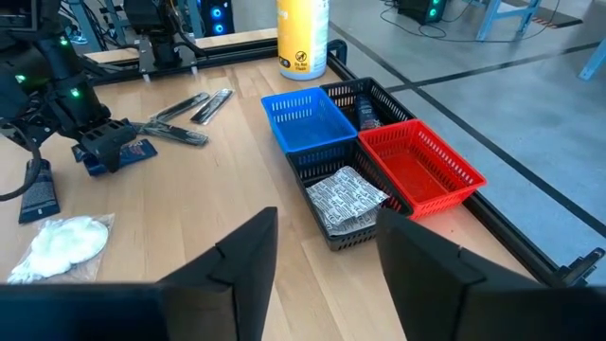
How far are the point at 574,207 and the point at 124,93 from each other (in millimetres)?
1930

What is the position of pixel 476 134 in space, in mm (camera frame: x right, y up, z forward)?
(1091, 212, 1899)

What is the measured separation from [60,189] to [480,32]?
139.84 inches

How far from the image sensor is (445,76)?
2.454m

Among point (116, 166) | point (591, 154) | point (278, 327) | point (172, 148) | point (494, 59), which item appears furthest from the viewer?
point (494, 59)

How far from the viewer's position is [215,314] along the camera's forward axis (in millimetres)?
48

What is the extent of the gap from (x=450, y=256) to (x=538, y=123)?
246.3 centimetres

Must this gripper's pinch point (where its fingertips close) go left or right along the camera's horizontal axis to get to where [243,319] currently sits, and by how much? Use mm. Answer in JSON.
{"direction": "left", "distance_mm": 23}

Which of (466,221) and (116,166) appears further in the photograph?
(116,166)

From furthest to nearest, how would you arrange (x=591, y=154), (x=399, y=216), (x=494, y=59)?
(x=494, y=59)
(x=591, y=154)
(x=399, y=216)

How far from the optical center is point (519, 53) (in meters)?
2.758

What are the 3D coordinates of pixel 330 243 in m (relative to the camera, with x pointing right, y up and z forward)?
(0.035, -0.088, 0.364)

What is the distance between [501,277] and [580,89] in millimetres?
3104

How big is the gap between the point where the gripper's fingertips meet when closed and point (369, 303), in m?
0.270

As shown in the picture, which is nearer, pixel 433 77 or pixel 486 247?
pixel 486 247

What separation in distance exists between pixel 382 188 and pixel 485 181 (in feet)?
0.424

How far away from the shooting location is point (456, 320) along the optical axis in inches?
2.43

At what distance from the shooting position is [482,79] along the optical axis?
7.914ft

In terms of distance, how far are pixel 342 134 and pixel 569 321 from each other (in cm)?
47.2

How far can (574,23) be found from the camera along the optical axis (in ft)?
10.798

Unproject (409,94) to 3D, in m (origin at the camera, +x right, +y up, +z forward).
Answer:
(0.796, 0.550, 2.251)

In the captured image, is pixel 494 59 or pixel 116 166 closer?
pixel 116 166

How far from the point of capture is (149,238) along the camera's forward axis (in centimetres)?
39.5

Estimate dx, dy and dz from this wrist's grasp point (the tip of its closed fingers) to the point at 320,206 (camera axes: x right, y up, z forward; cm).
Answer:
(1.5, -3.0, 29.9)

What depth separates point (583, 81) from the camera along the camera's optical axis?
2376mm

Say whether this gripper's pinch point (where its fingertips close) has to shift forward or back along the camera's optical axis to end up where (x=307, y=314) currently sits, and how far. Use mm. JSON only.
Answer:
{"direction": "forward", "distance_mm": 220}

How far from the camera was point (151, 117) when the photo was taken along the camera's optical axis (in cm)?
58.7
